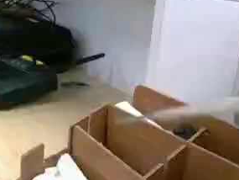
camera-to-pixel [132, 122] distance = 0.326 m
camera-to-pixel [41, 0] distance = 0.819 m
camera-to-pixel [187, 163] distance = 0.291 m
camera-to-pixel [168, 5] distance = 0.418 m
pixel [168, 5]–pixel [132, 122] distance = 0.163 m
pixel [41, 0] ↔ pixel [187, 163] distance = 0.631 m
